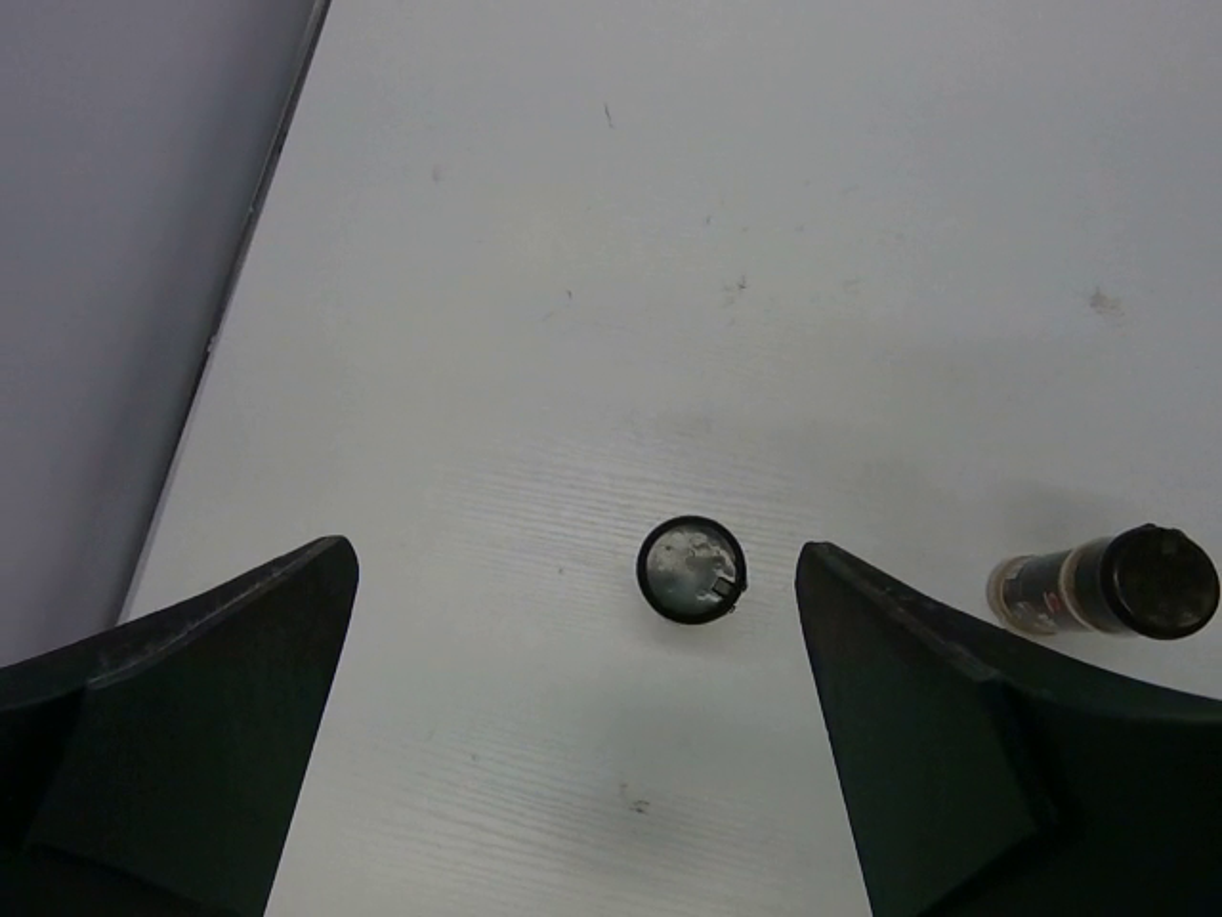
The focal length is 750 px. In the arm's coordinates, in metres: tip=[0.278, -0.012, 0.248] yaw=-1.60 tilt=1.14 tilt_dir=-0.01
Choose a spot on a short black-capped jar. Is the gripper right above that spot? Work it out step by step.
Short black-capped jar: at (688, 572)
Where the gripper would land: (614, 622)
Error right in the picture ≈ 0.031 m
Error up in the picture ≈ 0.012 m
Picture right, in the arm's axes = (cos(yaw), sin(yaw)) = (cos(-1.60), sin(-1.60)) = (-0.029, -1.000)
Picture up, in the arm's axes = (-sin(yaw), cos(yaw)) = (1.000, -0.029)
Move = error right × picture right + error up × picture up = 0.031 × (-0.029, -1.000) + 0.012 × (1.000, -0.029) = (0.011, -0.031) m
New position = tip + move = (0.278, -0.012) + (0.011, -0.031) = (0.289, -0.043) m
Distance to move = √(0.011² + (-0.031)²) = 0.033 m
Lined up (within 0.02 m)? 0.033 ≥ 0.02, so no
